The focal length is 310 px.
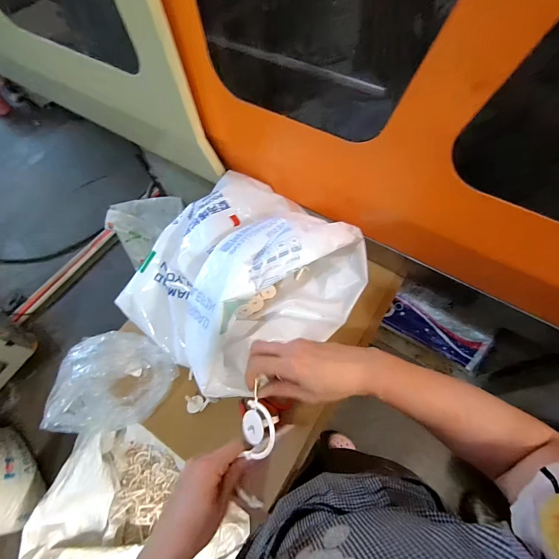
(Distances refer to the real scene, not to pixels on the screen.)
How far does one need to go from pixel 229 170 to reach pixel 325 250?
33.0cm

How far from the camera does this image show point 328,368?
0.320 metres

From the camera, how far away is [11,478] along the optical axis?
1.057 m

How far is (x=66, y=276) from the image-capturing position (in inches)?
63.22

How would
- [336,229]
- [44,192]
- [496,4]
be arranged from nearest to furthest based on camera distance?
[496,4], [336,229], [44,192]

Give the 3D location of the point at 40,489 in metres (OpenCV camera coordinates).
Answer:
(-0.897, 0.788, 1.160)

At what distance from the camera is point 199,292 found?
521mm

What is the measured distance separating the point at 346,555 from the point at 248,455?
0.409 ft

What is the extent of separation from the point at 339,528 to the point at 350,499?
0.113 meters

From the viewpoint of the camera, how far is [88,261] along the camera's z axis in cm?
164.6

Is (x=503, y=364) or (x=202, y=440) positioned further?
(x=503, y=364)

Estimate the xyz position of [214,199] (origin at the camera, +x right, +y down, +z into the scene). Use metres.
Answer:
(-0.133, -0.162, 0.633)

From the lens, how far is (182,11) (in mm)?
457

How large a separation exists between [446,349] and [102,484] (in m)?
1.297

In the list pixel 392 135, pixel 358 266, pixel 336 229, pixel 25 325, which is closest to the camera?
pixel 392 135

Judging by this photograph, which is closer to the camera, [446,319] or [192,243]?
[192,243]

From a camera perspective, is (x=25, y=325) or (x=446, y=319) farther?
(x=25, y=325)

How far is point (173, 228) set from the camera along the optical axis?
2.156 feet

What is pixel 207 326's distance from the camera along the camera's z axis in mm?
489

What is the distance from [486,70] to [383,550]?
0.456 metres

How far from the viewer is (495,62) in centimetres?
29.6

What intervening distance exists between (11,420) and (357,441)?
140.7 centimetres

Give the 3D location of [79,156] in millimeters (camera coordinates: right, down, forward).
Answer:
(-1244, -763, 1951)
